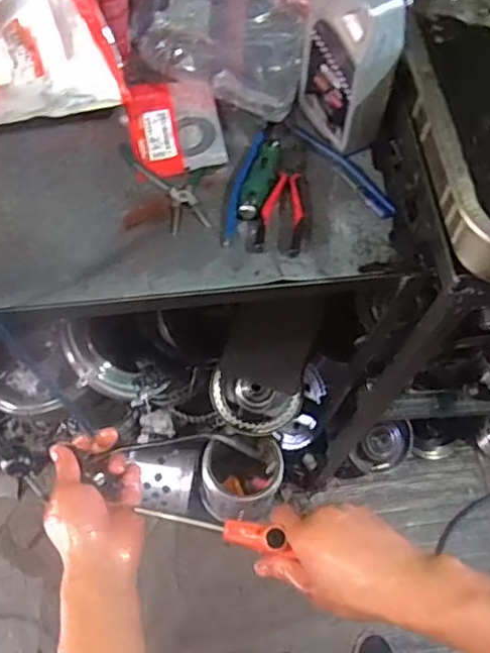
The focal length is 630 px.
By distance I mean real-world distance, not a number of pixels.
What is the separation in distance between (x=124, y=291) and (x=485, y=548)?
105.9 centimetres

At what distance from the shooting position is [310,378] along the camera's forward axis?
3.810 ft

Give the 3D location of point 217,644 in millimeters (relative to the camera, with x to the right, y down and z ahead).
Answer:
(-58, 655, 1276)

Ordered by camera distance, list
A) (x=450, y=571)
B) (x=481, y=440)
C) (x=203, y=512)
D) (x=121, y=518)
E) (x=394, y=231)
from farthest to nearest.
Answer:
1. (x=481, y=440)
2. (x=203, y=512)
3. (x=394, y=231)
4. (x=121, y=518)
5. (x=450, y=571)

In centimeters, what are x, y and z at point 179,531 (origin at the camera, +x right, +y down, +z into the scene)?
(-13.9, 43.6, 132.1)

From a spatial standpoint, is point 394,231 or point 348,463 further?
point 348,463

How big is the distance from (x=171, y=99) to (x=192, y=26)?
0.421 feet

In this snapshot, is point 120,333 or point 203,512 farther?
point 203,512

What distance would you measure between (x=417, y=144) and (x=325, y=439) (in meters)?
0.804

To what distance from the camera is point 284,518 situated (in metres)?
0.512

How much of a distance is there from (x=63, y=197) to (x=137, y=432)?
1.648ft

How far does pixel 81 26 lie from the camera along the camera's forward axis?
817mm

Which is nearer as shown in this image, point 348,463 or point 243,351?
point 243,351

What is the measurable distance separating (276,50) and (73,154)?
12.25 inches

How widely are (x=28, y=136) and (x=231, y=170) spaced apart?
0.889ft

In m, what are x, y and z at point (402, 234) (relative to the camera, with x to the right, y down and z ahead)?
(0.188, -0.109, 0.773)

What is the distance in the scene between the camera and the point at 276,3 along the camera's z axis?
94.2 centimetres

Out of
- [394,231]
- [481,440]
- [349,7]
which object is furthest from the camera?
[481,440]

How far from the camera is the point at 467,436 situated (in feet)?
4.920

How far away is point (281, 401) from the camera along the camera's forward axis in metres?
1.059

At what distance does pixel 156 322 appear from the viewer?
1019mm

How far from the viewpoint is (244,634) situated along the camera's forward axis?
129.0 cm

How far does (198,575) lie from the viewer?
1.312m
